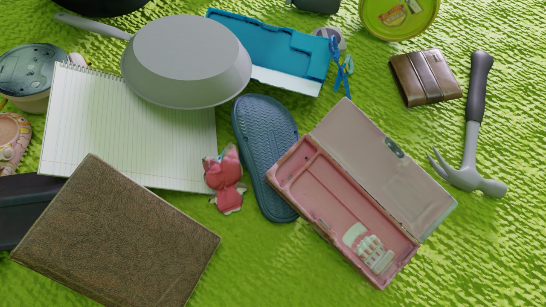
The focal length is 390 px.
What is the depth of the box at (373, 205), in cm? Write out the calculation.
Opposite edges: (299, 138), (416, 252)
True span across the line of sight: about 23.7 cm
Span in pixels = sqrt((416 - 299)^2 + (252 - 138)^2) = 163 px
Distance = focal length * true span / span in pixels = 390 * 23.7 / 163 = 56.7 cm
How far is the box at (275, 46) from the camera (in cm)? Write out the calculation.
Opposite edges: (205, 16), (329, 50)
True span across the line of sight: about 22.9 cm
Span in pixels = sqrt((329 - 205)^2 + (50 - 16)^2) = 129 px
Distance = focal length * true span / span in pixels = 390 * 22.9 / 129 = 69.2 cm
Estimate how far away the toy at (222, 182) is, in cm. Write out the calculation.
Opposite edges: (223, 148), (239, 210)
True span across the line of sight: about 9.6 cm
Span in pixels = sqrt((239 - 223)^2 + (210 - 148)^2) = 64 px
Distance = focal length * true span / span in pixels = 390 * 9.6 / 64 = 58.5 cm
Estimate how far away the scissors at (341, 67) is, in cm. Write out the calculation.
Opposite edges: (331, 35), (350, 99)
True span across the line of sight: about 12.1 cm
Span in pixels = sqrt((350 - 331)^2 + (99 - 35)^2) = 67 px
Distance = focal length * true span / span in pixels = 390 * 12.1 / 67 = 70.4 cm
